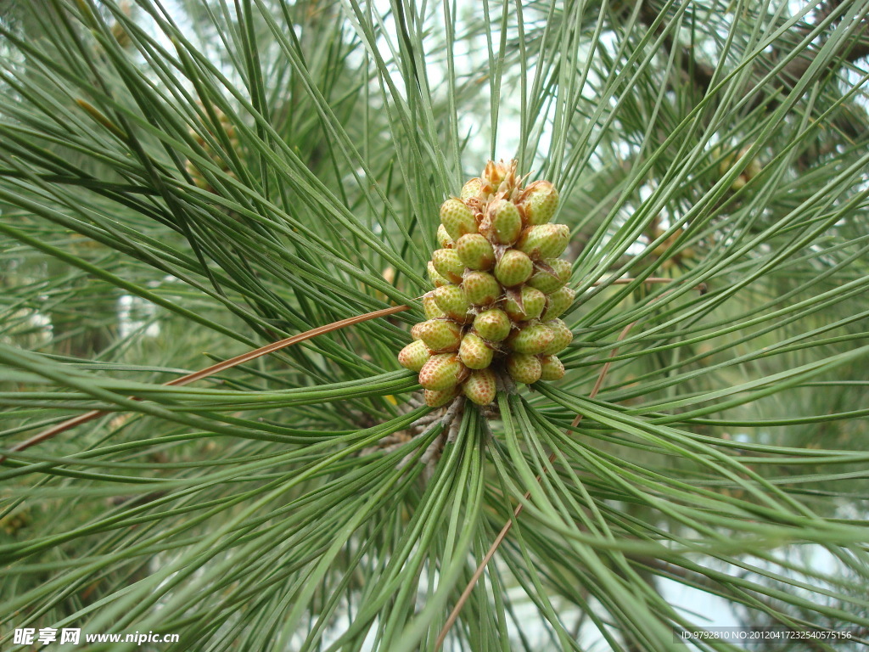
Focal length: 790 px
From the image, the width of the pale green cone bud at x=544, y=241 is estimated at 0.7 centimeters.
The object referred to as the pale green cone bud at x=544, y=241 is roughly 1.2 centimeters long.
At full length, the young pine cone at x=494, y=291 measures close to 5.4 centimeters.
